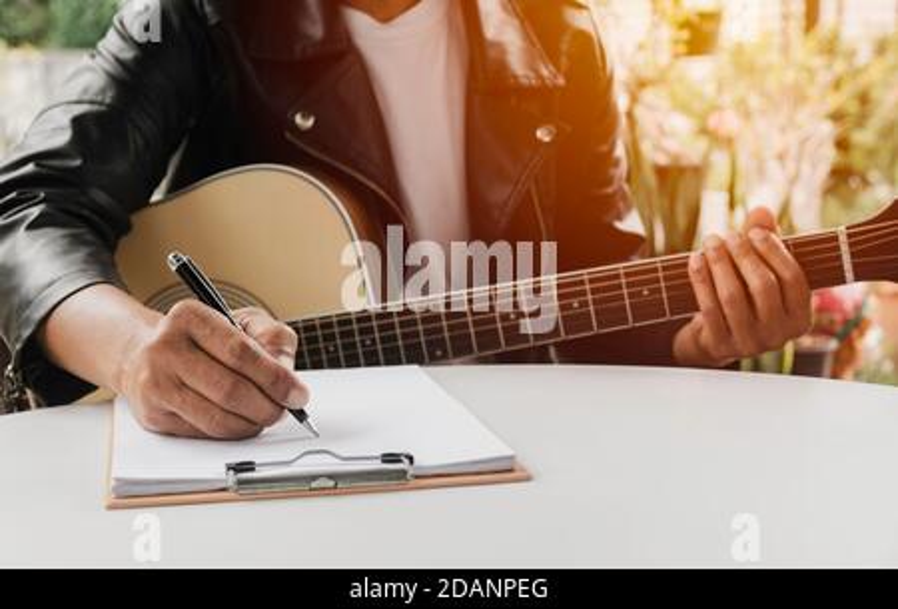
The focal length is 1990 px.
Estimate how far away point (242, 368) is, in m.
1.136
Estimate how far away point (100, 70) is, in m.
1.638
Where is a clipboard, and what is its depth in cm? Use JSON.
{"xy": [314, 482], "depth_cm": 106.2}
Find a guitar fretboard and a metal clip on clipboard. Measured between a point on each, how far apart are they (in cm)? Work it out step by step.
Guitar fretboard: pixel (515, 314), depth ≈ 144.8 cm
Metal clip on clipboard: pixel (320, 474), depth ≈ 106.3 cm
Difference across the image ≈ 14.4 cm
Depth difference = 144.8 - 106.3 = 38.5 cm
Total distance = √(difference across the image² + depth difference²) = √(14.4² + 38.5²) = 41.1 cm
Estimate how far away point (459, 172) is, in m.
1.751
